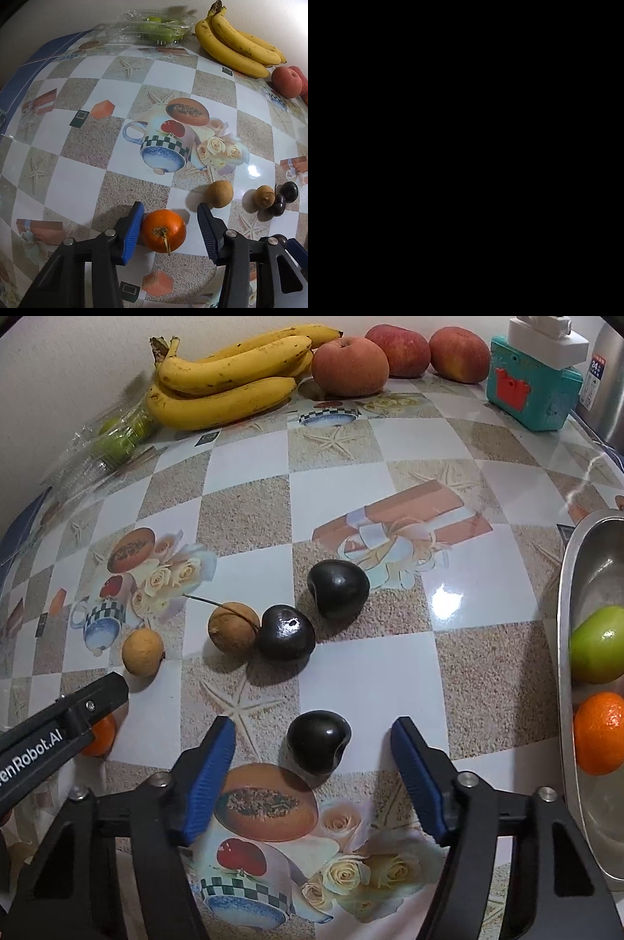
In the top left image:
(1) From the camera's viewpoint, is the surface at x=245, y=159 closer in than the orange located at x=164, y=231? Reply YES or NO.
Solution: NO.
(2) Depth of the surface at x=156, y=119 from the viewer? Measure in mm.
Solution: Around 161 millimeters.
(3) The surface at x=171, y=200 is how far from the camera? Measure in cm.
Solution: The depth is 13.0 centimeters.
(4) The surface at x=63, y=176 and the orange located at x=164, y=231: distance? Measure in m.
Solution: About 0.120 meters apart.
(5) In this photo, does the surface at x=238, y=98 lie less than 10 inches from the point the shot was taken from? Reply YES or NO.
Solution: YES.
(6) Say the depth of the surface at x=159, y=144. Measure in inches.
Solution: Its depth is about 5.9 inches.
